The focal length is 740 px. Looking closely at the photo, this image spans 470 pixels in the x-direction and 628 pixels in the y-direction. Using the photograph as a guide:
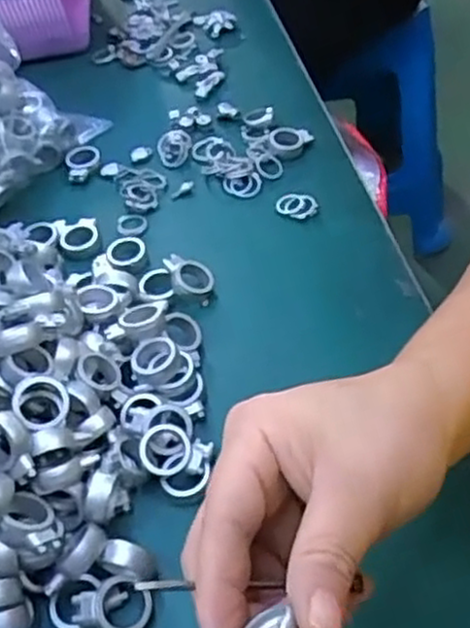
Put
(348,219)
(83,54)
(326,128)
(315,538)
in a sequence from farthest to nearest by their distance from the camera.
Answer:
(83,54) > (326,128) > (348,219) > (315,538)

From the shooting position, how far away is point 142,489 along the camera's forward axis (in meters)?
0.38

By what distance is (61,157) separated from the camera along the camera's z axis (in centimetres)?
56.1

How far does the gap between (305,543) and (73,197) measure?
0.36 metres

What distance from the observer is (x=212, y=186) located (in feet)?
1.74

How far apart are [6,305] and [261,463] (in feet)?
0.66

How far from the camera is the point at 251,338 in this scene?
44.4cm

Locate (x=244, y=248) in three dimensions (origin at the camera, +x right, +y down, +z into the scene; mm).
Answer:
(7, -44, 492)

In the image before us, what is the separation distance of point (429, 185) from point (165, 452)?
103.7 centimetres

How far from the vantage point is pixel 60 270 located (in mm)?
489

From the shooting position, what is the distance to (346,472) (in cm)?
24.5

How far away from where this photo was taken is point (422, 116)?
47.50 inches

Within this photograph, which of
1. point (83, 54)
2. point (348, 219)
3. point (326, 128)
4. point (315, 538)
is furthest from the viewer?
point (83, 54)

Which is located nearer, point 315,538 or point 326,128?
point 315,538

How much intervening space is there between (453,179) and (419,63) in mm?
560

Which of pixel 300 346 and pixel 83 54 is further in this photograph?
pixel 83 54

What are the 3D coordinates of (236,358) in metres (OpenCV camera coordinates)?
(0.002, 0.025, 0.435)

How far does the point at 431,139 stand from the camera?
1.25 m

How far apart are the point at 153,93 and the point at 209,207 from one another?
0.15 m

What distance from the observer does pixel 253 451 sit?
25.0 cm

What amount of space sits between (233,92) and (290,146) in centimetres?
8.6

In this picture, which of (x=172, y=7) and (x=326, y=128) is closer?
(x=326, y=128)

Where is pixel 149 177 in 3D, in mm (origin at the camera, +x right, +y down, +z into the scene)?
(-62, -101, 544)
